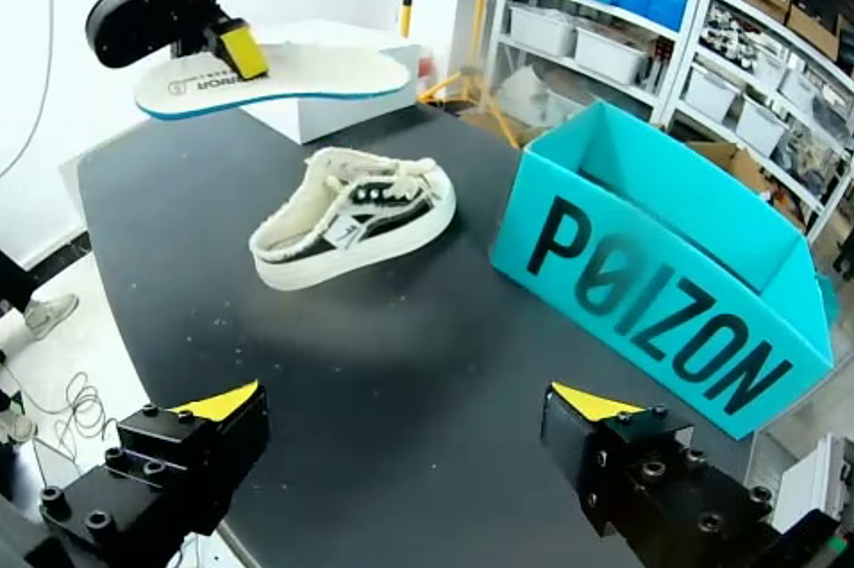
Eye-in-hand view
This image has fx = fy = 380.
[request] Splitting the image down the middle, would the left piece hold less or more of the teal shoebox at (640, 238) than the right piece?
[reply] less
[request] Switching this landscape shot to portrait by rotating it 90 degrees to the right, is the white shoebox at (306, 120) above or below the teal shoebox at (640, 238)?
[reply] above
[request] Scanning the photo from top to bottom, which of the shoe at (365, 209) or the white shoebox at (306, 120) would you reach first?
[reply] the white shoebox
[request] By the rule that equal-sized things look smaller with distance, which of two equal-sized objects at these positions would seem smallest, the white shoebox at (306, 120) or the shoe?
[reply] the white shoebox
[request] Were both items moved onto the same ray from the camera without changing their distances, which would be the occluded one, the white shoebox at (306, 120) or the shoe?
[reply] the white shoebox
